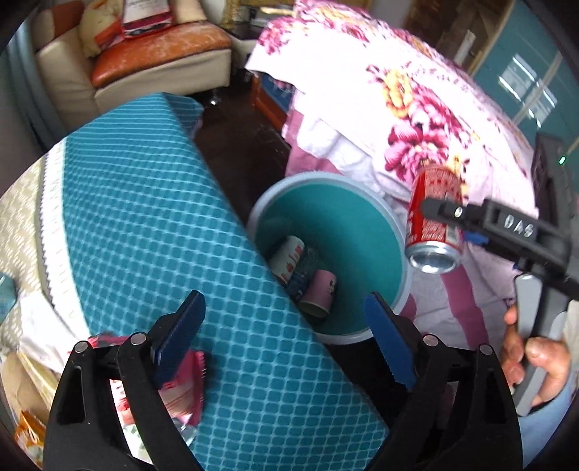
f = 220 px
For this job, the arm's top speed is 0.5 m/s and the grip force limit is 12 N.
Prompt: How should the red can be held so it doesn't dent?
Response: With a gentle grip around its sides

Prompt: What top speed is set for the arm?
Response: 0.5 m/s

Prompt: What is the distance between the camera and the spot near x=290, y=259, in m? Number only.
Response: 0.428

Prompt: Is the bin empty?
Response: No

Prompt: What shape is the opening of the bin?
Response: Round

